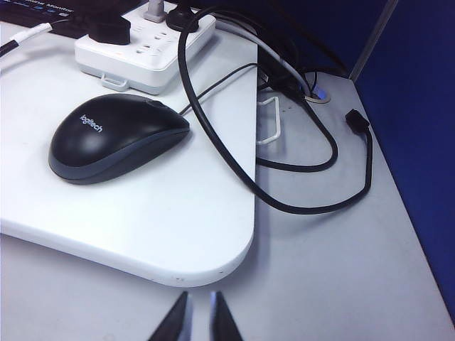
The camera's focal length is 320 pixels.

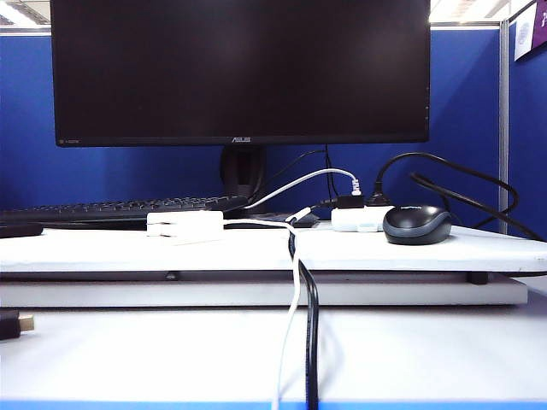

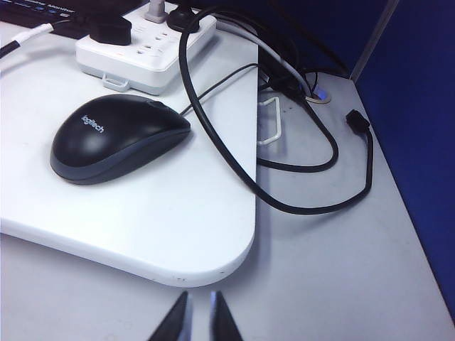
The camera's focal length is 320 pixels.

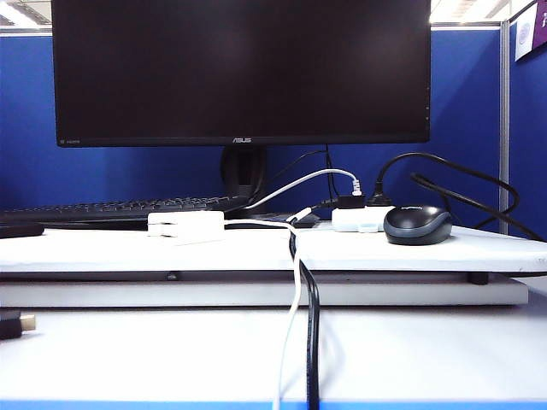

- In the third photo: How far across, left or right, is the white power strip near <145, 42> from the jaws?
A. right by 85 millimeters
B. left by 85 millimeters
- B. left by 85 millimeters
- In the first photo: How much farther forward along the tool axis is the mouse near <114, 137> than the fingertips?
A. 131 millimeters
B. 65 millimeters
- A. 131 millimeters
